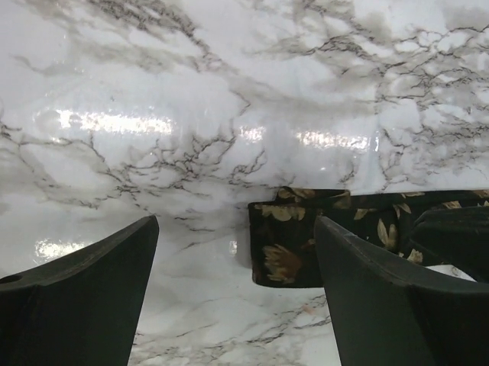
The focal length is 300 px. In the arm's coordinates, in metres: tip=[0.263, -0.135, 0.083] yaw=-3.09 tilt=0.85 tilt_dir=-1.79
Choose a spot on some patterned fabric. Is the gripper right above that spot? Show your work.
Patterned fabric: pixel (383, 219)
Going straight down, the gripper lands at: (210, 206)
Offset right in the image ≈ 0.138 m
Offset up in the image ≈ -0.014 m
Image right, in the arm's axes = (cos(yaw), sin(yaw)) = (cos(-3.09), sin(-3.09)) = (-0.999, -0.052)
Image up, in the arm's axes = (-sin(yaw), cos(yaw)) = (0.052, -0.999)
Move = offset right * image right + offset up * image up = 0.138 * (-0.999, -0.052) + (-0.014) * (0.052, -0.999) = (-0.139, 0.007) m
New position = tip + move = (0.263, -0.135) + (-0.139, 0.007) = (0.124, -0.128) m
Length of the move = sqrt((-0.139)^2 + 0.007^2) = 0.139 m
Lined up (within 0.02 m)? 0.139 >= 0.02, so no
